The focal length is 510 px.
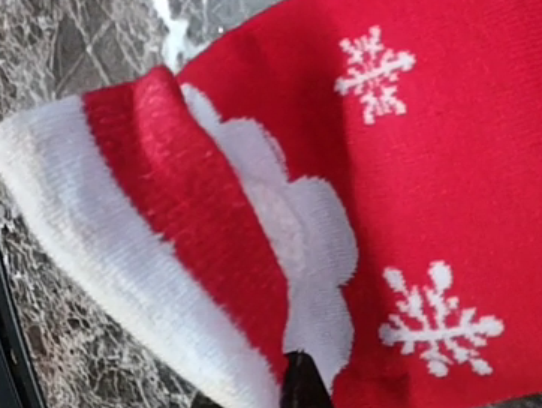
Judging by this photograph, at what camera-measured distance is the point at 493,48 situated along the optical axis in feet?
0.240

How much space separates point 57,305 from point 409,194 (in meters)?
0.113

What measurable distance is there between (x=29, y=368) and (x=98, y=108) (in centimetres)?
13.8

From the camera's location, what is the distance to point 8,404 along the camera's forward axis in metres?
0.182

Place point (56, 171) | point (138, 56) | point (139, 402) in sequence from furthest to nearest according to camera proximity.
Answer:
point (139, 402)
point (138, 56)
point (56, 171)

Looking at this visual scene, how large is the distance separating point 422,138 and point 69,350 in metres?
0.125

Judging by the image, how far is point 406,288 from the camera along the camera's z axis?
3.53 inches

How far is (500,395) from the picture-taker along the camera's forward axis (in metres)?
0.088

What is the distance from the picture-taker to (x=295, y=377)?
6.9 cm

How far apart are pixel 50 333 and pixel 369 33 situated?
0.437ft

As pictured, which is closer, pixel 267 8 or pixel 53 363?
pixel 267 8

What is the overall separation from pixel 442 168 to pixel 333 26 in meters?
0.030

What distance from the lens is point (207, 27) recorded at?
0.100 metres

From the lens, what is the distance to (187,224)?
6.8 cm

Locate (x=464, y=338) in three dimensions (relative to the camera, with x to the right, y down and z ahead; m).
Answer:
(0.036, 0.025, 0.088)

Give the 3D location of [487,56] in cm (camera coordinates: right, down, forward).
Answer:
(3.4, -2.3, 7.4)

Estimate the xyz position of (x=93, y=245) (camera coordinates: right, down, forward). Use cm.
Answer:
(-2.2, 0.5, 6.2)

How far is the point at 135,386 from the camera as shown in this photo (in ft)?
0.456

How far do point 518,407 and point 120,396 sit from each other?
0.111 m

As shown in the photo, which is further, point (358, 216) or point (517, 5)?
point (358, 216)

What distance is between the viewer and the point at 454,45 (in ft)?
0.248

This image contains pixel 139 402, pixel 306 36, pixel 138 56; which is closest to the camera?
pixel 306 36
